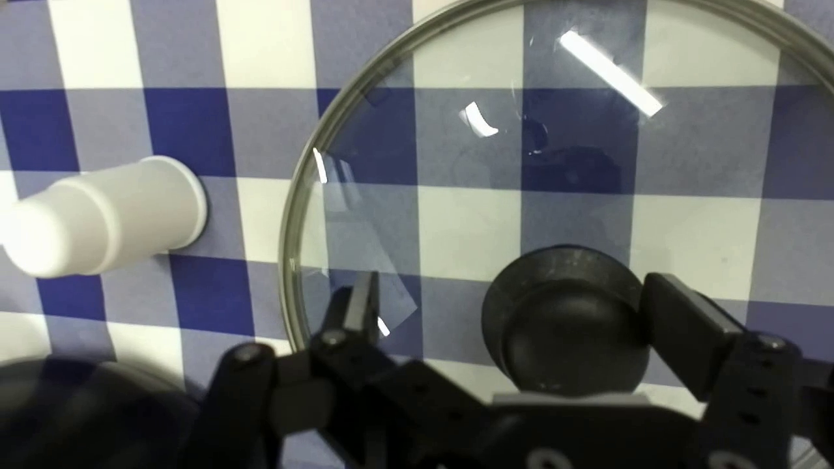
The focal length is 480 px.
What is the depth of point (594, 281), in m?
0.16
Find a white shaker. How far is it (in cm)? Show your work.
Pixel: (111, 218)
Edges: (88, 172), (117, 267)
Span in pixels = sqrt((117 - 88)^2 + (267 - 172)^2) = 99 px
True span: about 4.0 cm
Distance from the camera = focal length * true span / span in pixels = 480 * 4.0 / 99 = 19.4 cm
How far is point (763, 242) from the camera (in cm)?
18.2
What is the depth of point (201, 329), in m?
0.25
